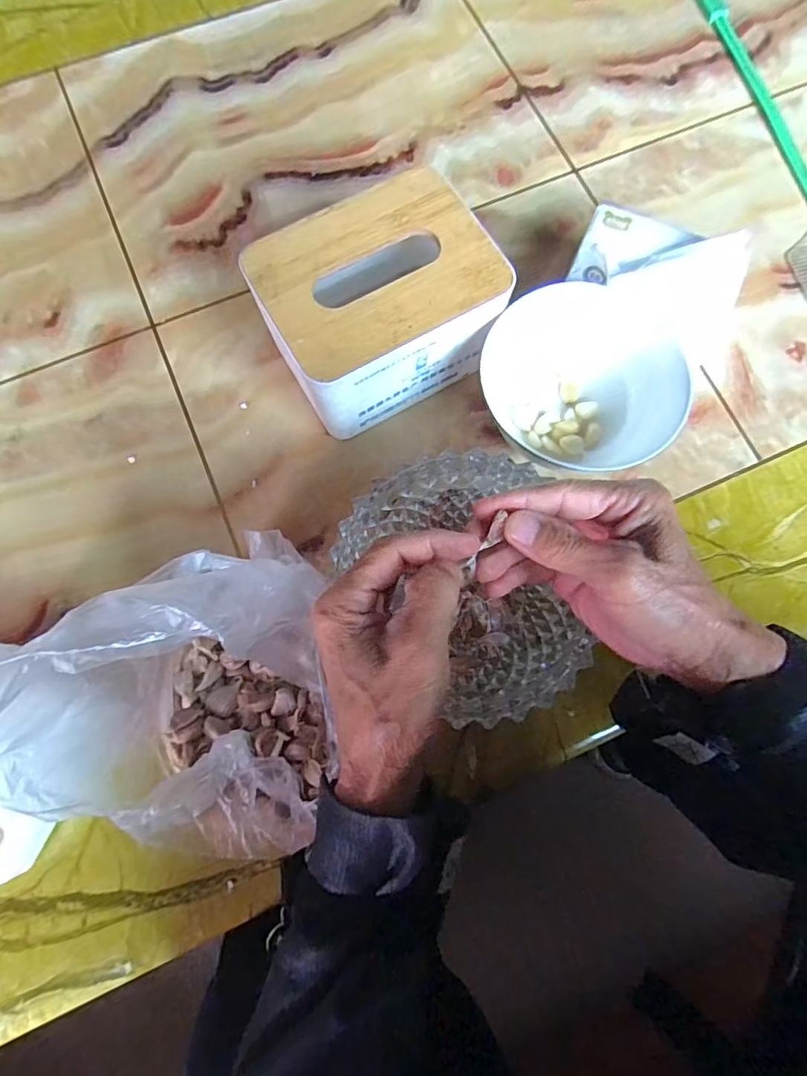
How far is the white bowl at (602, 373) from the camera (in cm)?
38.7
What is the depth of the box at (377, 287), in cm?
38.5
